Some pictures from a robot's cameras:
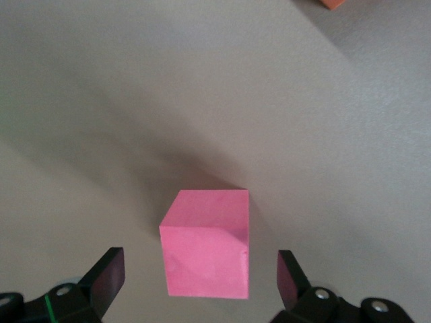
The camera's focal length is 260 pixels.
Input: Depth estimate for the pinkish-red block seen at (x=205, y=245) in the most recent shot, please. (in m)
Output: 0.167
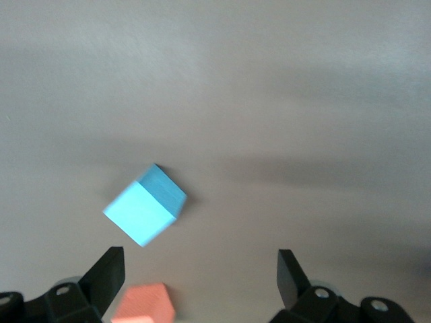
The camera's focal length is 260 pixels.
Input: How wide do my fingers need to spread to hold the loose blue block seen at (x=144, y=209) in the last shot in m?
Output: 0.083
